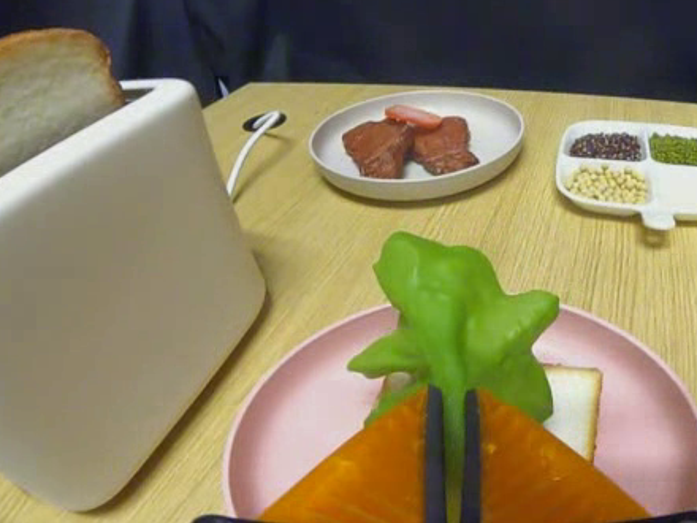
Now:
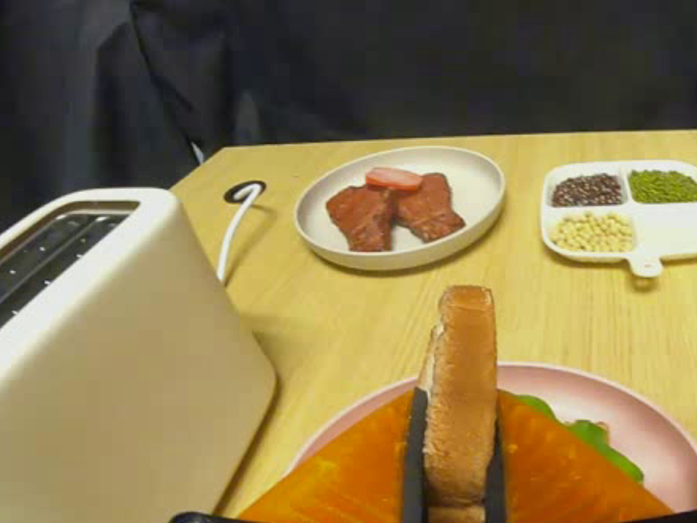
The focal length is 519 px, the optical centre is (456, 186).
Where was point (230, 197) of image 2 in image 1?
[248, 125]
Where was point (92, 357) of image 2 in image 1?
[74, 229]
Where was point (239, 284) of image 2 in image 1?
[246, 204]
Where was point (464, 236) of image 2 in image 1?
[478, 174]
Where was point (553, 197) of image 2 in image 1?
[571, 148]
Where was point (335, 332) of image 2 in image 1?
[333, 256]
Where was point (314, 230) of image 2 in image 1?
[327, 157]
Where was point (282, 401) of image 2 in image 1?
[269, 319]
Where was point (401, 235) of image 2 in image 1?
[414, 169]
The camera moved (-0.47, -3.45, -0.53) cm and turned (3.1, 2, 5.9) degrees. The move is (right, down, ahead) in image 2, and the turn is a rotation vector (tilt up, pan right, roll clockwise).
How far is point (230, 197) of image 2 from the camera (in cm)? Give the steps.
Match in image 1: (248, 125)
Lens distortion: too large to triangulate
Estimated depth ≈ 59.6 cm
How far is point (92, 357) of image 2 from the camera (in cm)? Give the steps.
Match in image 1: (74, 229)
Lens distortion: too large to triangulate
Estimated depth ≈ 15.6 cm
